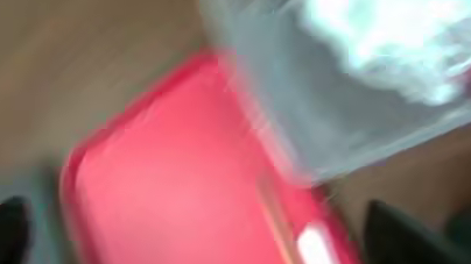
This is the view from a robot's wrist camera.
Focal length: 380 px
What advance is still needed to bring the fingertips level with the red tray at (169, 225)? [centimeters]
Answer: Approx. 25 centimeters
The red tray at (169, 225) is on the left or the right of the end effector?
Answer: Left
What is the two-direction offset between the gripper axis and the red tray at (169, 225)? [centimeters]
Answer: Left: 3 centimeters, then down: 26 centimeters
